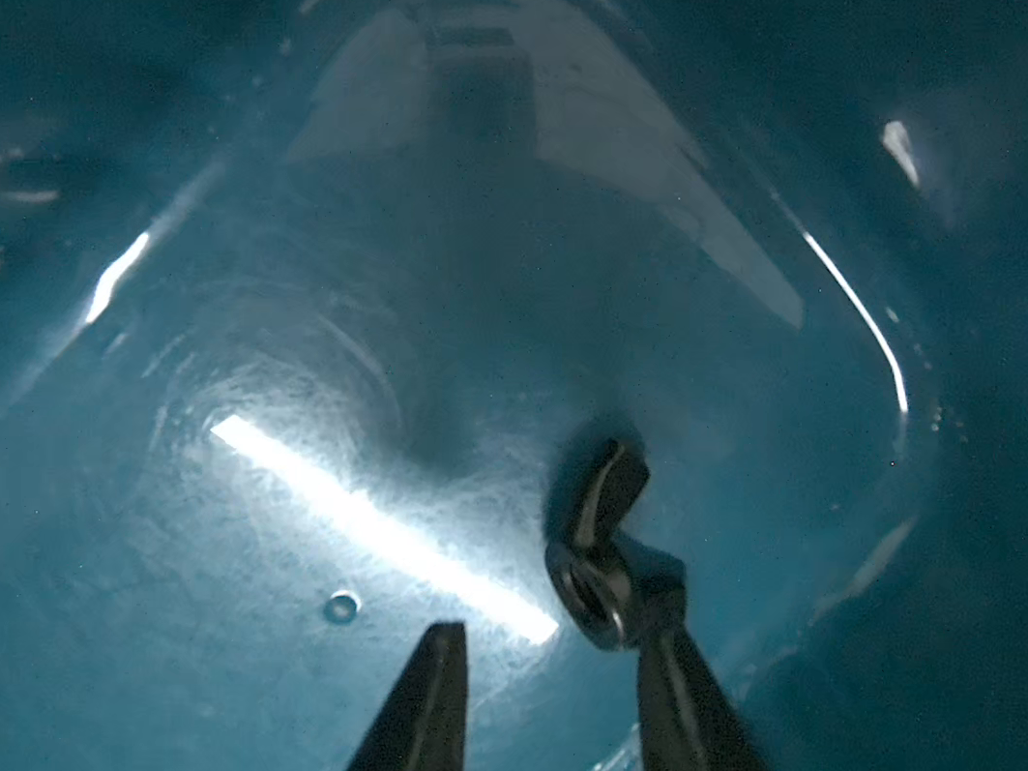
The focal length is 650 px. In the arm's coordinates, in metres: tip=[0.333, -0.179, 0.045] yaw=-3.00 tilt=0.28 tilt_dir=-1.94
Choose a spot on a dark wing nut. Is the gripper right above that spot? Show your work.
Dark wing nut: pixel (597, 519)
Where the gripper would land: (534, 543)
Offset right in the picture ≈ 0.010 m
Offset up in the picture ≈ 0.007 m
Picture right, in the arm's axes = (cos(yaw), sin(yaw)) = (cos(-3.00), sin(-3.00)) = (-0.990, -0.141)
Picture up, in the arm's axes = (-sin(yaw), cos(yaw)) = (0.141, -0.990)
Move = offset right × picture right + offset up × picture up = 0.010 × (-0.990, -0.141) + 0.007 × (0.141, -0.990) = (-0.009, -0.008) m
New position = tip + move = (0.333, -0.179) + (-0.009, -0.008) = (0.324, -0.187) m
Distance to move = √((-0.009)² + (-0.008)²) = 0.012 m
Lined up (within 0.02 m)? 0.012 < 0.02, so yes
